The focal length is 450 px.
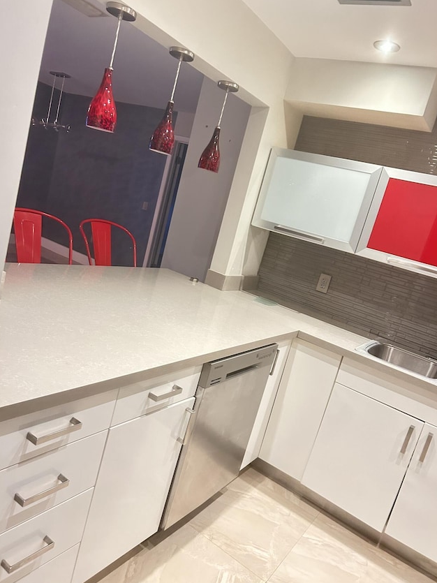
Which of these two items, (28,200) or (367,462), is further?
(28,200)

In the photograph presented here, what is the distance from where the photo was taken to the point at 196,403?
1695 mm

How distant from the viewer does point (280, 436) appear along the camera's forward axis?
2.42 metres

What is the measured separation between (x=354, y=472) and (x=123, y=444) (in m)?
1.31

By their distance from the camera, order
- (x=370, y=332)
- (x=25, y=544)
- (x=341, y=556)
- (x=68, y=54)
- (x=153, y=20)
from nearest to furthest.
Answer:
(x=25, y=544), (x=153, y=20), (x=341, y=556), (x=370, y=332), (x=68, y=54)

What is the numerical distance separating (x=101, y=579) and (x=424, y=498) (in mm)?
1411

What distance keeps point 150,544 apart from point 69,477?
0.82 metres

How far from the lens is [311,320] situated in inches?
103

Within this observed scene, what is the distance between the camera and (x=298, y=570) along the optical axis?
1.94m

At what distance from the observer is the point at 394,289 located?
2631mm

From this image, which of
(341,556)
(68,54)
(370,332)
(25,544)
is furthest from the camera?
(68,54)

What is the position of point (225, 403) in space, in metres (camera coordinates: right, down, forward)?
(0.03, 0.47, 1.89)

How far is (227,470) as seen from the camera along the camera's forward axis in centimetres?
210

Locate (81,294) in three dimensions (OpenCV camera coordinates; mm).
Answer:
(-585, 12, 1917)

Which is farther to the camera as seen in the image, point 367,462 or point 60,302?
point 367,462

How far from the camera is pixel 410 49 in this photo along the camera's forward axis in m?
2.05

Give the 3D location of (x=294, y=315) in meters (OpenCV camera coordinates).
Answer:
(0.45, 0.14, 2.63)

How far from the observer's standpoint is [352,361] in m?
2.18

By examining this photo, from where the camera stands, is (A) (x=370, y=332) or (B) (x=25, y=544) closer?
(B) (x=25, y=544)

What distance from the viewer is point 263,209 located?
2.76m

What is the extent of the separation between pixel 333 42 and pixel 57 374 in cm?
205

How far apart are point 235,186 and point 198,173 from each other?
710 millimetres

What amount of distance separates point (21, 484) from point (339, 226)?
1986 mm
